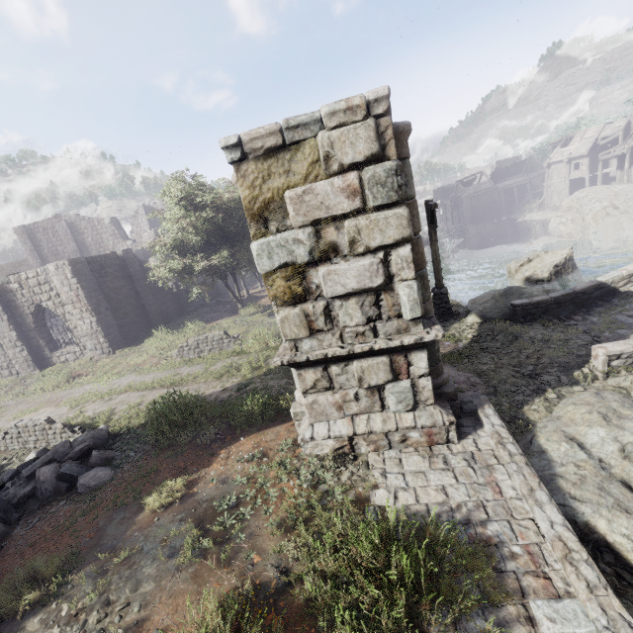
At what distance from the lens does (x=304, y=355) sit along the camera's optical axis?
5805 millimetres

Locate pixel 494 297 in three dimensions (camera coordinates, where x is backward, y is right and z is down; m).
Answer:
(-12.52, 7.02, -0.76)

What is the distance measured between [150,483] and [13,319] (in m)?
18.8

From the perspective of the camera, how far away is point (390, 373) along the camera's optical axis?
5840 mm

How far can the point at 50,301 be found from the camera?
1828 cm

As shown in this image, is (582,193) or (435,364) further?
(582,193)

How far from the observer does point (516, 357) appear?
9.03 metres

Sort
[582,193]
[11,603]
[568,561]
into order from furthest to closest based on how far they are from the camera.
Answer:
[582,193], [11,603], [568,561]

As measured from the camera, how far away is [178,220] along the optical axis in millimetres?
15180

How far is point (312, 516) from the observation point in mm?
5102

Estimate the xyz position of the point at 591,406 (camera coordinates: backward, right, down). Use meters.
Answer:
(-6.46, 5.63, 1.85)

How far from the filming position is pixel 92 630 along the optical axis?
417 cm

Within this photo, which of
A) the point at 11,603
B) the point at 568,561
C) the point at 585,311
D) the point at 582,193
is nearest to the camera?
the point at 568,561

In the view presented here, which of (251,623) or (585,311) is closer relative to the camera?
(251,623)

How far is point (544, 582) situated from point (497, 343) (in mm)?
7461

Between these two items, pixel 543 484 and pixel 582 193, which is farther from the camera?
pixel 582 193

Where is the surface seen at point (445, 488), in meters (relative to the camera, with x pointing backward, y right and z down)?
(-5.21, 2.12, 2.82)

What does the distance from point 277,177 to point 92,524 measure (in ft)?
23.9

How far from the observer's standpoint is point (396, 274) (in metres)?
5.29

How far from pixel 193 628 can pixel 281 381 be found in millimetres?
6414

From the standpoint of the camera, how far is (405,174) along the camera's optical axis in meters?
5.36

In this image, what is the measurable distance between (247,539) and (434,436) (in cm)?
370

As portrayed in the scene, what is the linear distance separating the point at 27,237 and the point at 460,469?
1921 inches
